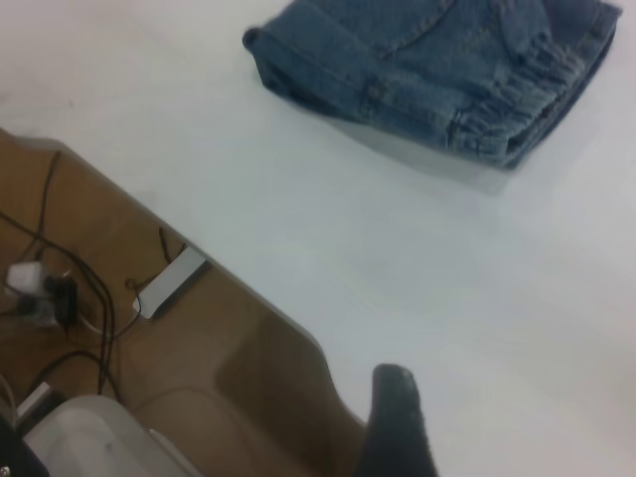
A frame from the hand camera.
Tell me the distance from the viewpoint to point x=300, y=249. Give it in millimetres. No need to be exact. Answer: 481
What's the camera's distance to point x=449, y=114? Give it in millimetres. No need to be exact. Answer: 469
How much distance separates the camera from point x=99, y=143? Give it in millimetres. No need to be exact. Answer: 567
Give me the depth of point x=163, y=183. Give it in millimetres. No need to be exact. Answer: 533
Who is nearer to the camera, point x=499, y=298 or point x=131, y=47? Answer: point x=499, y=298
